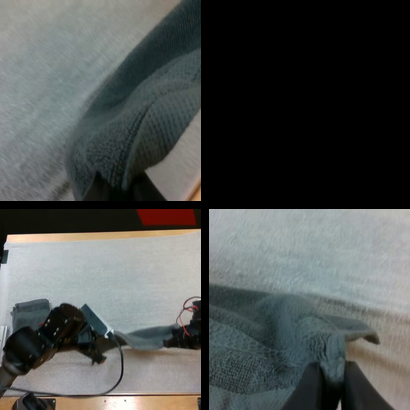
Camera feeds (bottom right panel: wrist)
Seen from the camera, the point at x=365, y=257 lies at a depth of 0.388 meters.
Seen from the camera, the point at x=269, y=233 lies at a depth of 0.438 meters.
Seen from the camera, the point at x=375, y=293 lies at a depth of 0.377 meters.
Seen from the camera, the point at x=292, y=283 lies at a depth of 0.416 meters.
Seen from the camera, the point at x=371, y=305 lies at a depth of 0.377 meters.
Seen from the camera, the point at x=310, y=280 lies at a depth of 0.408 meters.
